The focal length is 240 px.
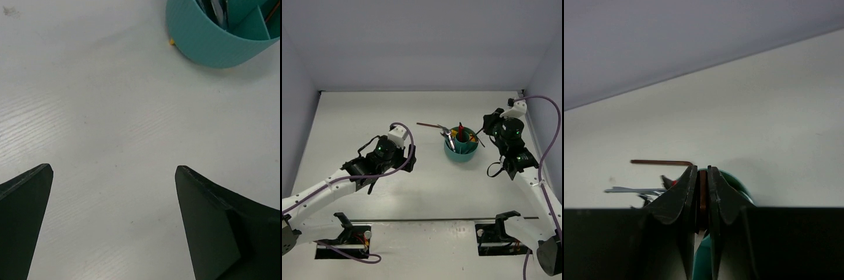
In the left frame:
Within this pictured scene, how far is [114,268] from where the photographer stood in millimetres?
288

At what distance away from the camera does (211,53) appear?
0.975 ft

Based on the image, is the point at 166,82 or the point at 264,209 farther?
the point at 166,82

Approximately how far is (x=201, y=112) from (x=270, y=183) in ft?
0.461

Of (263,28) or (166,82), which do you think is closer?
(263,28)

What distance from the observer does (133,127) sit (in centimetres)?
31.7

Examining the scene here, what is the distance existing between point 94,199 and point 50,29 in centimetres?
23.0

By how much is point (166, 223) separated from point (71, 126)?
0.570 ft

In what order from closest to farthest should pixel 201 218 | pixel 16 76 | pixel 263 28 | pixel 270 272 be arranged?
pixel 270 272
pixel 201 218
pixel 263 28
pixel 16 76

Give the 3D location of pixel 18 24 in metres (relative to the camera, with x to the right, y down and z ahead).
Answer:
(-0.159, -0.151, 0.300)

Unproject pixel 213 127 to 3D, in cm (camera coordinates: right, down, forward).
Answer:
(10.2, -1.7, 34.3)

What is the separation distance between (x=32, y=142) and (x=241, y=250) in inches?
10.63

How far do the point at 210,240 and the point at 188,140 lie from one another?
0.242 m

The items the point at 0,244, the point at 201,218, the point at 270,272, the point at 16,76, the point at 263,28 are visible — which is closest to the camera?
the point at 270,272

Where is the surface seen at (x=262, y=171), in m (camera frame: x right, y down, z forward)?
(0.173, 0.044, 0.351)

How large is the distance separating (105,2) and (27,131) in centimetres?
20.8

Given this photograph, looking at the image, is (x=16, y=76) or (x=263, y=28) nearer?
(x=263, y=28)

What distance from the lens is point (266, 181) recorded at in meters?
0.350

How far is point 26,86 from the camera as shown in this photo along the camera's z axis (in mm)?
293

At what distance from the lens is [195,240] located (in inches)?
4.50

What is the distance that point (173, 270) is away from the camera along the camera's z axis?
11.96 inches

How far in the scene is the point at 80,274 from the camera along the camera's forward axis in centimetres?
27.8

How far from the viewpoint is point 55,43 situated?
308 mm
